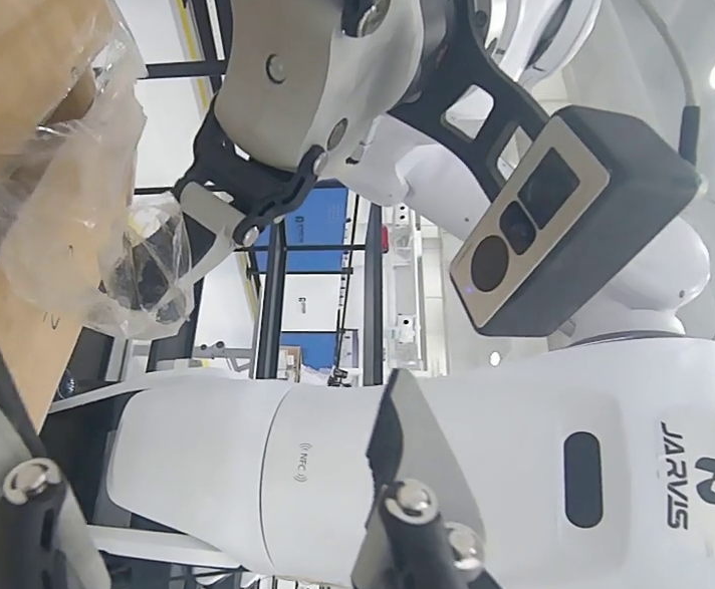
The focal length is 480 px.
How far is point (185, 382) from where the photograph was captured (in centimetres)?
54.0

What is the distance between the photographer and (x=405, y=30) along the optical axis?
0.577ft

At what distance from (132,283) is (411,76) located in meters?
0.12

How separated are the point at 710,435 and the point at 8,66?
1.545 feet

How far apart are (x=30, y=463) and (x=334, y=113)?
14.1 centimetres

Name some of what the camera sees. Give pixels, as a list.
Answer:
- crumpled clear plastic bag [60, 241]

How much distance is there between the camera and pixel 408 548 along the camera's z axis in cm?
8.0

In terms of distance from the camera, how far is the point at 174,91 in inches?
111.36

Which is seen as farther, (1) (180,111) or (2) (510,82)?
(1) (180,111)

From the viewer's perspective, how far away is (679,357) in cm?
42.7

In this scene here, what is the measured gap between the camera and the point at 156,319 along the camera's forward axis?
0.510 feet

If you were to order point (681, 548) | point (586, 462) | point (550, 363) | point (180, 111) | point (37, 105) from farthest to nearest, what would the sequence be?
point (180, 111) > point (550, 363) > point (586, 462) > point (681, 548) > point (37, 105)

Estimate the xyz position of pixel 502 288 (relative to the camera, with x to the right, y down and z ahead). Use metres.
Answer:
(0.045, -0.001, 0.170)

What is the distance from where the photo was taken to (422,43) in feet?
0.61

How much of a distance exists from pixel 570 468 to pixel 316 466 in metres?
0.20

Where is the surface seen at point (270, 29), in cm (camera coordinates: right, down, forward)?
(-2.6, -7.9, 15.3)

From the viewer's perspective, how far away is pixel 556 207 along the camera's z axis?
0.15 metres

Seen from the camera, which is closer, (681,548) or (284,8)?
(284,8)
